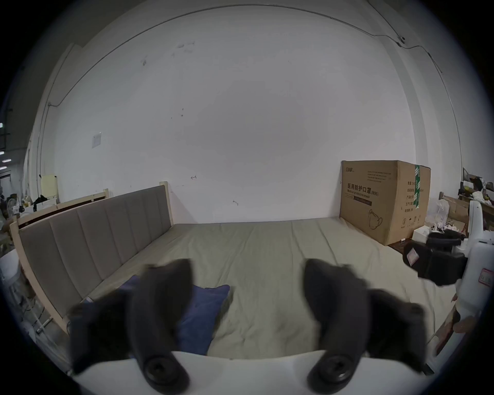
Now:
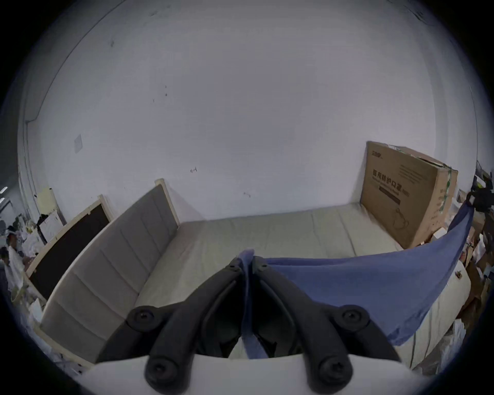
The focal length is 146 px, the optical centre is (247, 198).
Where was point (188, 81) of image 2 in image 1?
[200, 108]
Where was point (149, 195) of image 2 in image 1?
[153, 189]
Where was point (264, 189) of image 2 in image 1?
[250, 199]
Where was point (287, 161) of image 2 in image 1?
[270, 176]
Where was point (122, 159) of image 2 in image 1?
[134, 160]
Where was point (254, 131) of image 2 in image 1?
[245, 150]
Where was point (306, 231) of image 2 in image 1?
[284, 233]
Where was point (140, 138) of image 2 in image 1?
[155, 146]
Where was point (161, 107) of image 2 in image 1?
[176, 124]
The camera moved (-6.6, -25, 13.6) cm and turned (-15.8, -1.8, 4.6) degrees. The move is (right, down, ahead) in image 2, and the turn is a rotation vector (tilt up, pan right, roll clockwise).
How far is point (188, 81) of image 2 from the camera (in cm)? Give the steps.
In image 1: (200, 108)
Lens distortion: too large to triangulate
Depth by eye ≈ 65.8 cm
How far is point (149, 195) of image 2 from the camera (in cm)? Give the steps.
In image 1: (153, 189)
Lens distortion: too large to triangulate
Depth by eye ≈ 77.3 cm
